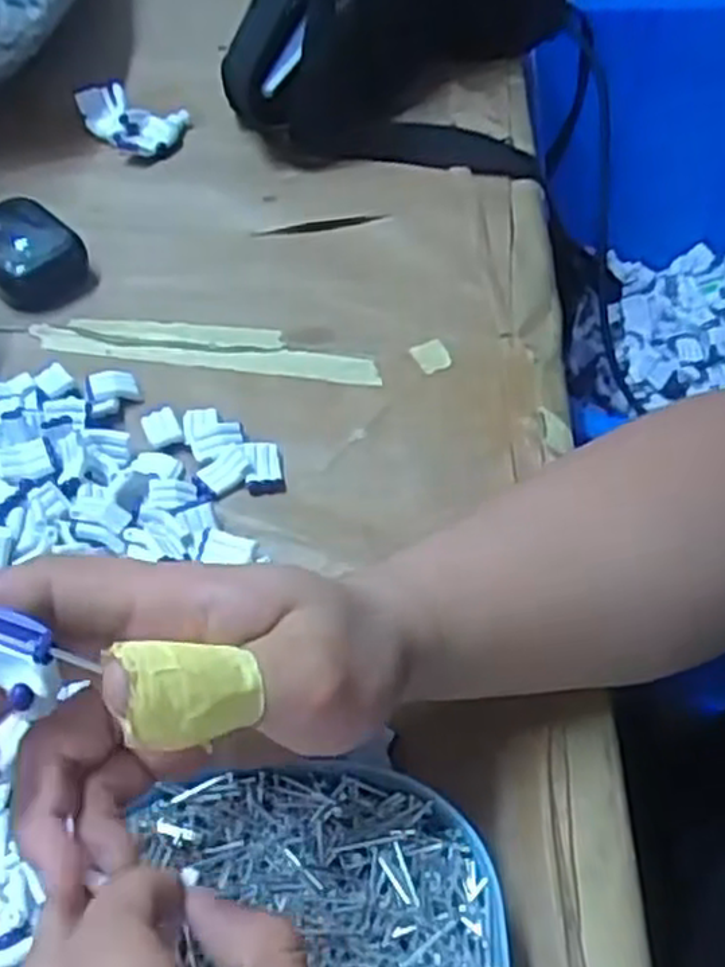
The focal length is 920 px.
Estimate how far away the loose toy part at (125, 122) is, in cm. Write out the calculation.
Endpoints: (74, 98), (181, 144)
Physical size ≈ 7.5 cm
Size in pixels = √((181 - 74)² + (144 - 98)²) = 116 px
Depth = focal length · physical size / size in pixels = 920 · 7.5 / 116 = 59.5 cm
